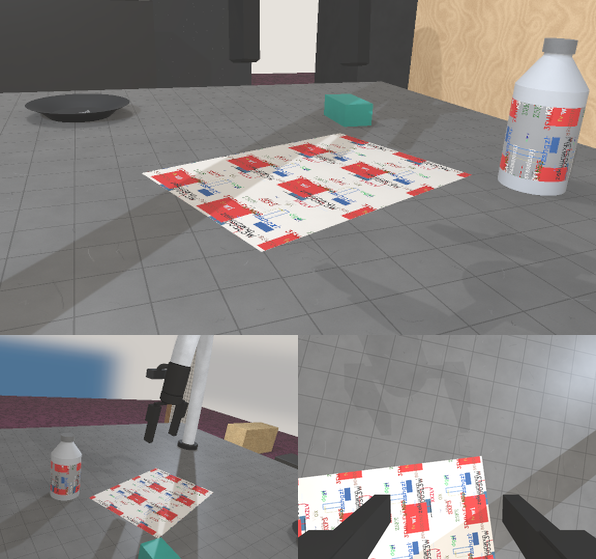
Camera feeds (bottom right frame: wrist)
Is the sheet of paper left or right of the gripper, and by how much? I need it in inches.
That's 1.6 in to the left.

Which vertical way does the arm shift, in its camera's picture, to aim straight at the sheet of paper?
Shift down.

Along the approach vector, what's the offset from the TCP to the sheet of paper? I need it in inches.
4.8 in more.

